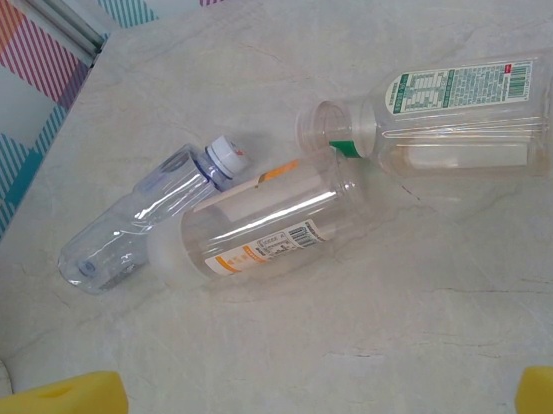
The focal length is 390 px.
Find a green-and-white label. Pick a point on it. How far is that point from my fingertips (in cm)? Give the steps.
Where the fingertips would meet: at (319, 389), depth ≈ 9.3 cm
Green-and-white label: at (476, 85), depth ≈ 21.0 cm
Forward = object depth - fingertip depth = 21.0 - 9.3 = 11.7 cm
Right of the fingertips ≈ 8.6 cm
Down from the fingertips ≈ -11.9 cm
Straight-line distance = √(forward² + right² + down²) = √(11.7² + 8.6² + (-11.9)²) = 18.8 cm
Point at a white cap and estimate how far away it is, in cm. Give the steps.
Pixel: (230, 159)
Edge pixels: (214, 140), (240, 170)
Size in pixels = √((240 - 214)² + (170 - 140)²) = 40 px
Actual size ≈ 3.1 cm
Depth = focal length × actual size / size in pixels = 390 × 3.1 / 40 = 30.2 cm
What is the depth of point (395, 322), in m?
0.241
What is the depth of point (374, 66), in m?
0.329
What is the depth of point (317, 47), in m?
0.371
